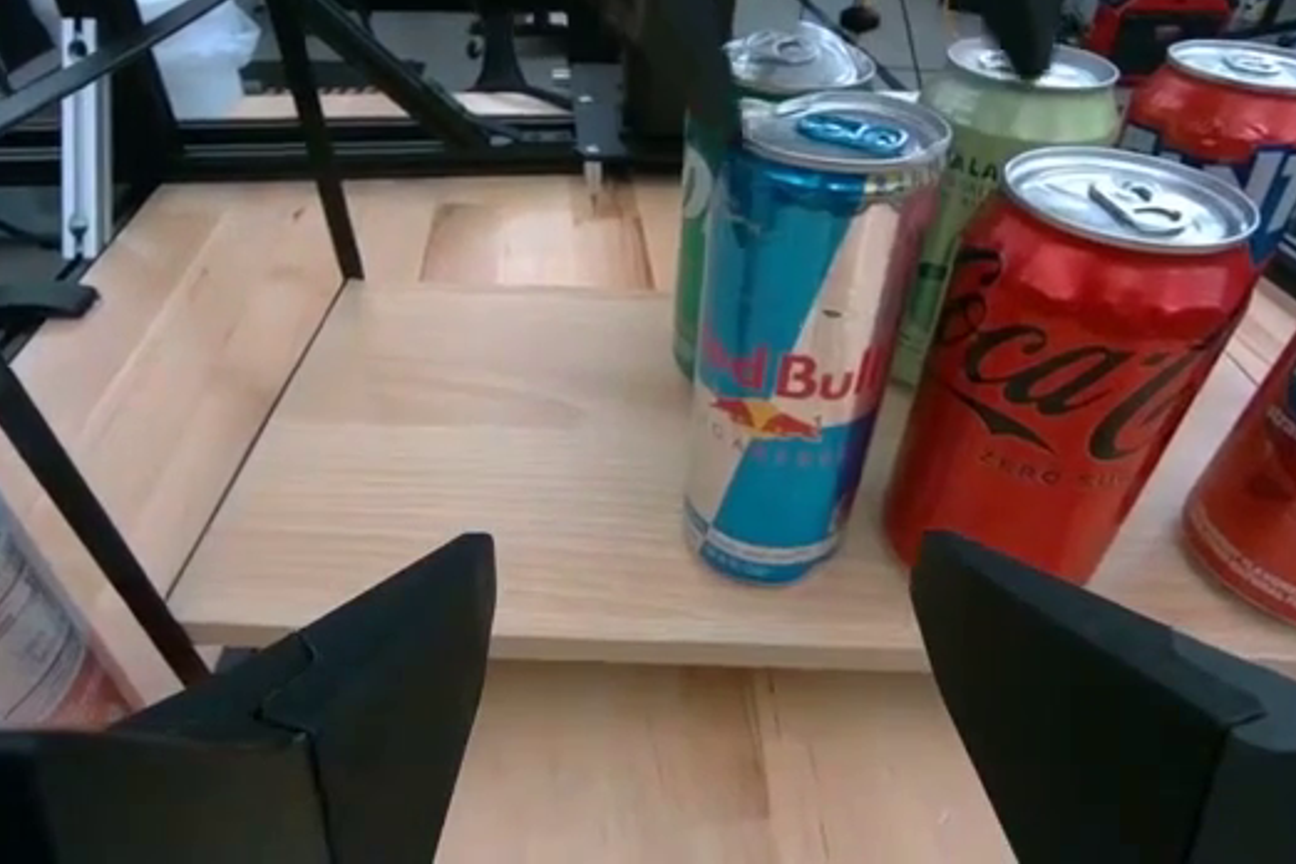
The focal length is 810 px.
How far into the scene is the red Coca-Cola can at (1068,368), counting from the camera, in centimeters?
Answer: Around 18.4 cm.
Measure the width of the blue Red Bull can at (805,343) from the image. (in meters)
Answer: 0.049 m, roughly.
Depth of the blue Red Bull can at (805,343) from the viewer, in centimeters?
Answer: About 19.2 cm.
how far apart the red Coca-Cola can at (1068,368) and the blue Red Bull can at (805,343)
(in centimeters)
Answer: 6.0 cm or so.
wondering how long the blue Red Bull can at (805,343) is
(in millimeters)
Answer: I make the blue Red Bull can at (805,343) about 138 mm.
